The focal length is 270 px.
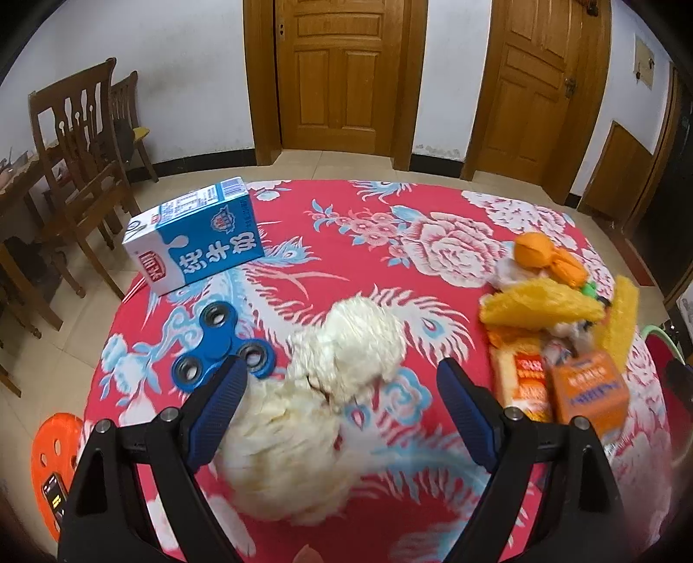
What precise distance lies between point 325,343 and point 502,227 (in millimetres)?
257

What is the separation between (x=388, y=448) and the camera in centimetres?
12.7

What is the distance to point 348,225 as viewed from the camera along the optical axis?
253 millimetres

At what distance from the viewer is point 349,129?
5.142 feet

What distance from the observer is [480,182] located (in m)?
1.53

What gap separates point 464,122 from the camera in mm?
1246

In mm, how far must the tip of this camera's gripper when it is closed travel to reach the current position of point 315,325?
54

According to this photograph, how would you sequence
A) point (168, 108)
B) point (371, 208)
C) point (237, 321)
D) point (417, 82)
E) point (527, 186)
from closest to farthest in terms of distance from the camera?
point (237, 321), point (371, 208), point (417, 82), point (168, 108), point (527, 186)

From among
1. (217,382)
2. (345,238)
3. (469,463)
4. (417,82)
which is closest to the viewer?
(217,382)

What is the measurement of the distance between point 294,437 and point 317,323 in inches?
3.44

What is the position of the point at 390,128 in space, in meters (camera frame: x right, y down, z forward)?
(0.312, -1.031, 1.507)

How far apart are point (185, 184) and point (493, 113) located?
2.15 m

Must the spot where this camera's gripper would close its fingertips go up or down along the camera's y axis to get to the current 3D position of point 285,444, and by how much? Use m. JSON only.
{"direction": "down", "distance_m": 0.035}

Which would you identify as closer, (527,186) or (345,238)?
(345,238)

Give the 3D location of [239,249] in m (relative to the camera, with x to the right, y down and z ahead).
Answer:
(-0.086, -0.031, 0.208)

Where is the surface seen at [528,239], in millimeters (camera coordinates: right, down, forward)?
(124, -31, 145)

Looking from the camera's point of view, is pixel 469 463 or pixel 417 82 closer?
pixel 469 463

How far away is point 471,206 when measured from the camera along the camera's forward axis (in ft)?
0.95

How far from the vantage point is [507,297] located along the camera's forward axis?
0.14 metres

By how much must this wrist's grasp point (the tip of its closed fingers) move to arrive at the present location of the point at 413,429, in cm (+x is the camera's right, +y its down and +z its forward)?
(4.1, 4.7, 0.3)

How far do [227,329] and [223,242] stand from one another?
72 millimetres

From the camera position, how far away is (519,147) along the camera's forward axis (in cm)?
146.9

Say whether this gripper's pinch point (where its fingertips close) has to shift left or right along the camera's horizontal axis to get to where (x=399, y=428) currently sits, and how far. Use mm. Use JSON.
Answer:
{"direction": "right", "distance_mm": 32}

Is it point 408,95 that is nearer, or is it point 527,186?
point 408,95

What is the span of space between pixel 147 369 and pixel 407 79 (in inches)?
63.05

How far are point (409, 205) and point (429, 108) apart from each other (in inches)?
54.33

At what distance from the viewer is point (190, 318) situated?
180mm
